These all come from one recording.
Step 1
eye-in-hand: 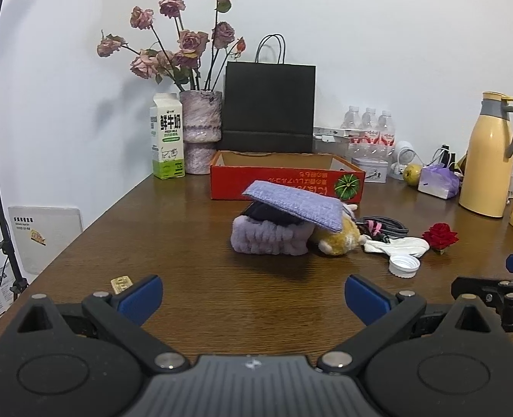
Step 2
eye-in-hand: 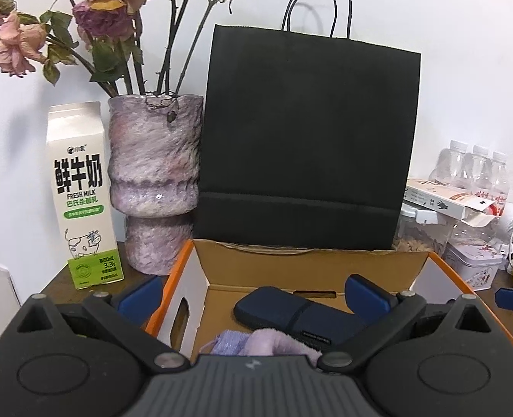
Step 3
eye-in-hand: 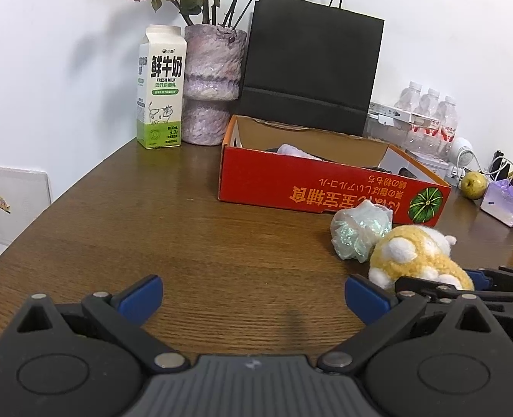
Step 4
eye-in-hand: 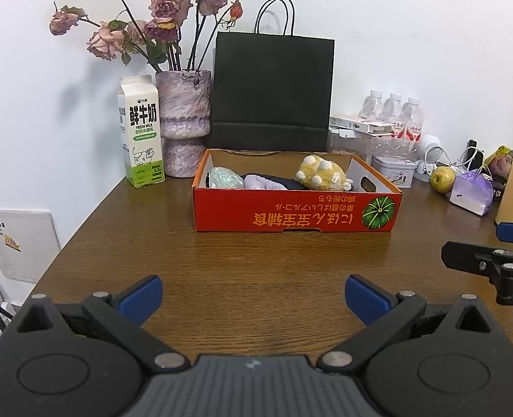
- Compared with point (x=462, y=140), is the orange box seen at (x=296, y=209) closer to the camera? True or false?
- true
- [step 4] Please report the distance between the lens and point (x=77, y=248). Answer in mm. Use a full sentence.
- Point (x=77, y=248) lies at roughly 365 mm from the camera.
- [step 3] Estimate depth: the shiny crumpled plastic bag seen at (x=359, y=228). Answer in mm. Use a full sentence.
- The depth at the shiny crumpled plastic bag seen at (x=359, y=228) is 249 mm.
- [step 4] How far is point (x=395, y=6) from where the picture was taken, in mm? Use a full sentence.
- Point (x=395, y=6) is at a depth of 567 mm.
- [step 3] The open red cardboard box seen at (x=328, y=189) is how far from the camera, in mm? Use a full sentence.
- The camera is separated from the open red cardboard box seen at (x=328, y=189) by 342 mm.
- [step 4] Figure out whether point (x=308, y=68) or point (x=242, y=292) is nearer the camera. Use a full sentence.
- Comparing point (x=242, y=292) and point (x=308, y=68), the smaller distance from the camera belongs to point (x=242, y=292).
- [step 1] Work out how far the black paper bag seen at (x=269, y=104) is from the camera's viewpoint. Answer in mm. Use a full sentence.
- The z-distance from the camera to the black paper bag seen at (x=269, y=104) is 755 mm.
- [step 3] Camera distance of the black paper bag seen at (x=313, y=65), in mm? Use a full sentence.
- Looking through the camera, the black paper bag seen at (x=313, y=65) is about 489 mm away.
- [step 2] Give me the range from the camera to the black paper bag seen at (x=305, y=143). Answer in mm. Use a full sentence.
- The distance from the camera to the black paper bag seen at (x=305, y=143) comes out to 316 mm.
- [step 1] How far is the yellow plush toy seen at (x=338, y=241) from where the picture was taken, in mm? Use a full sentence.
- From where the picture was taken, the yellow plush toy seen at (x=338, y=241) is about 353 mm away.
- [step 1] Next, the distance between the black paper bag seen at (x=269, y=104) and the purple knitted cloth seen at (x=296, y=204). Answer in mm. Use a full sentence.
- The vector from the black paper bag seen at (x=269, y=104) to the purple knitted cloth seen at (x=296, y=204) has a length of 567 mm.
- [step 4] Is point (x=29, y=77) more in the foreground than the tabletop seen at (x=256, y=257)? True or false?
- false
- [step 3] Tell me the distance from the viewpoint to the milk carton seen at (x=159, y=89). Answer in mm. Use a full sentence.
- In camera coordinates, the milk carton seen at (x=159, y=89) has a depth of 455 mm.
